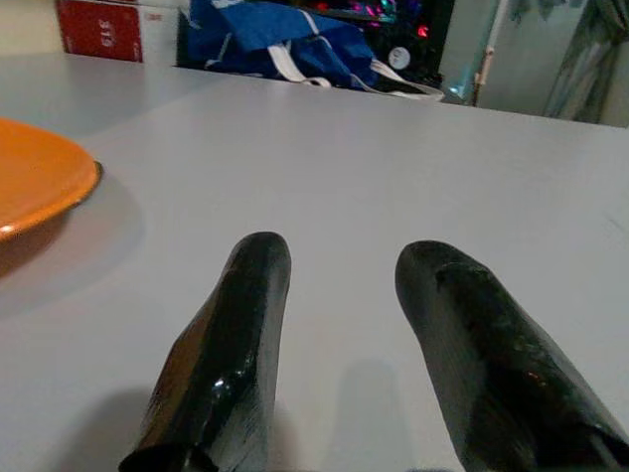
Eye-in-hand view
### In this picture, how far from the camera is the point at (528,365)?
Maybe 6.0 centimeters.

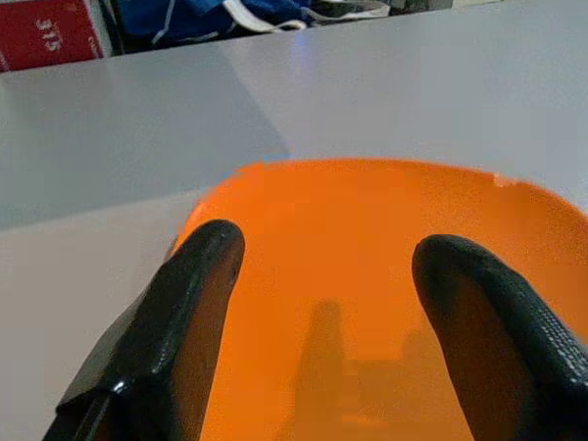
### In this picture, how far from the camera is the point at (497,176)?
Maybe 24.9 centimeters.

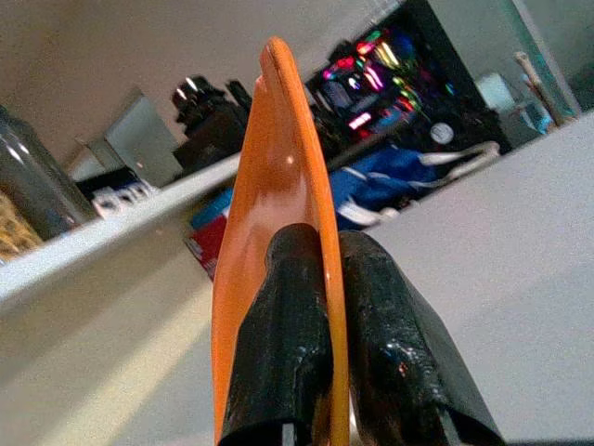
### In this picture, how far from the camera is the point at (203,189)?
Maybe 87.7 centimeters.

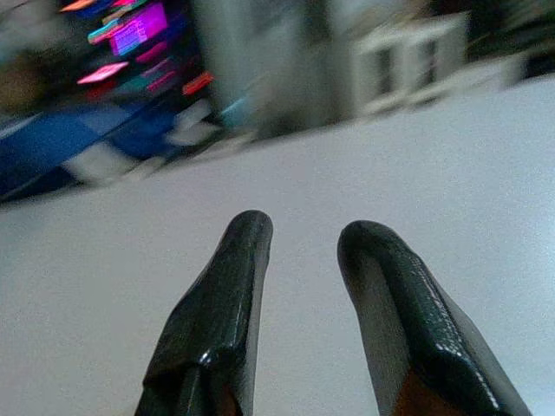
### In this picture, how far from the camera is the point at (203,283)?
Maybe 6.9 centimeters.

